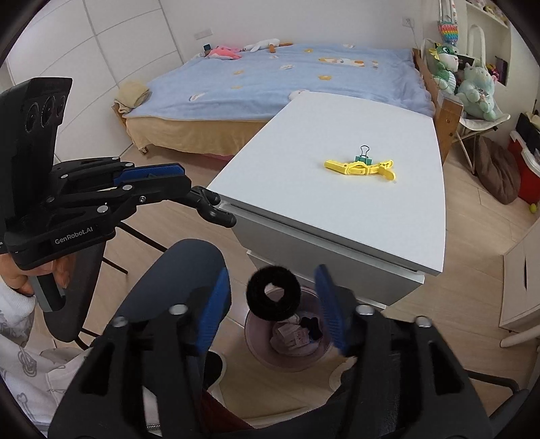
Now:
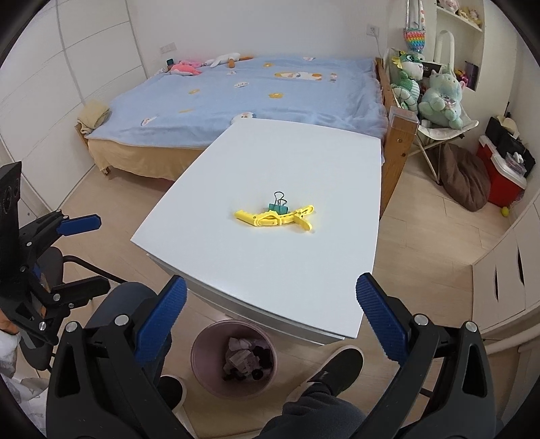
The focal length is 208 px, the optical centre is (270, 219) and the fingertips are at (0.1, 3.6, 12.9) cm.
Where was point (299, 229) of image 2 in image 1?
[383, 179]
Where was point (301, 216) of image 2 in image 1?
[385, 167]
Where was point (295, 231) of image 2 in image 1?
[380, 181]
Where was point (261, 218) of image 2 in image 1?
[351, 167]
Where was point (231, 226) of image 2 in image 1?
[320, 174]
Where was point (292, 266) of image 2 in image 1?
[383, 208]
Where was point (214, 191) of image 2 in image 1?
[296, 147]
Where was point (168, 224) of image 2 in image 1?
[252, 173]
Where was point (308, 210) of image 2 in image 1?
[389, 164]
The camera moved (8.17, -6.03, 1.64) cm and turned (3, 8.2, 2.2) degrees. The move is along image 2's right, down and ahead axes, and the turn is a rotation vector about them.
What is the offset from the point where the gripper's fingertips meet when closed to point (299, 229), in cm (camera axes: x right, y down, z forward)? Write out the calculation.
Match in image 1: (383, 179)
Lens distortion: too large to triangulate
Estimated depth ≈ 26.4 cm
Right of the camera = (x - centre x) × depth / focal length = (299 - 270) × 26.4 / 208 = 3.7 cm
Down from the camera = (y - centre y) × depth / focal length = (229 - 219) × 26.4 / 208 = 1.3 cm
From the fingertips = (right, down, depth) - fingertips = (3.7, 1.3, 26.4) - (0.1, 3.6, 12.9) = (3.6, -2.3, 13.5) cm
Would the fingertips close on that exact spot? no
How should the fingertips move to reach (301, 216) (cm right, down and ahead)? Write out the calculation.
Match in image 1: (385, 167)
Lens distortion: too large to triangulate
Estimated depth ≈ 26.3 cm
Right of the camera = (x - centre x) × depth / focal length = (301 - 270) × 26.3 / 208 = 3.9 cm
Down from the camera = (y - centre y) × depth / focal length = (216 - 219) × 26.3 / 208 = -0.4 cm
From the fingertips = (right, down, depth) - fingertips = (3.9, -0.4, 26.3) - (0.1, 3.6, 12.9) = (3.8, -4.0, 13.4) cm
Would the fingertips close on that exact spot? no
